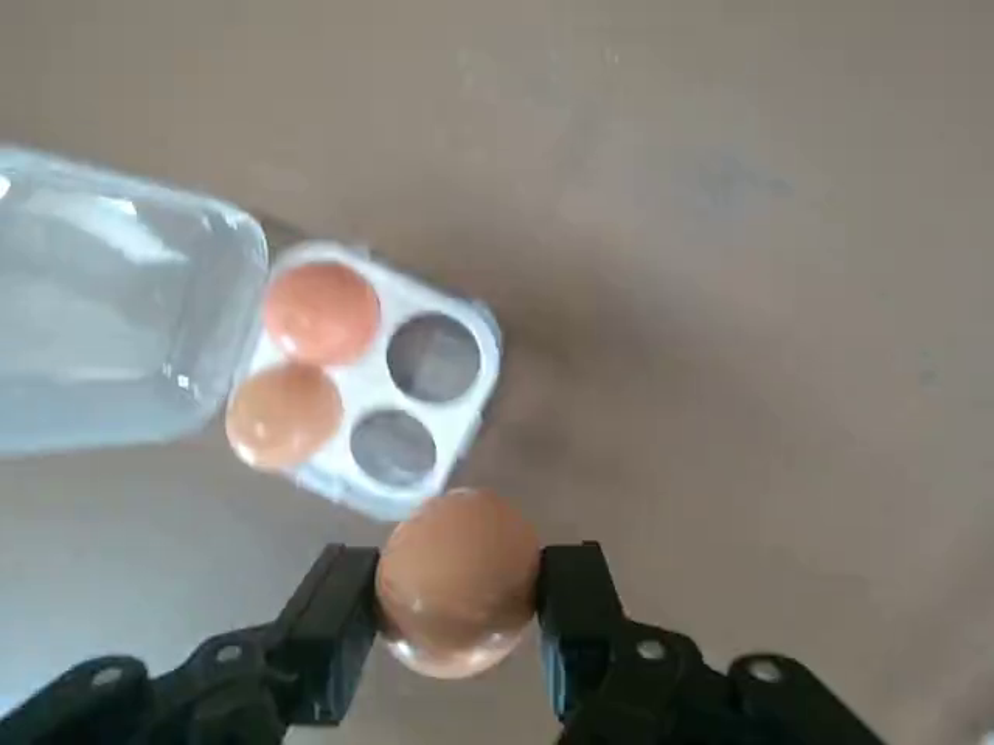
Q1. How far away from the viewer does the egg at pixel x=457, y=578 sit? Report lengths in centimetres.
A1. Maybe 11.8 cm.

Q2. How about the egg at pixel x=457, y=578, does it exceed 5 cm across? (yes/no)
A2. no

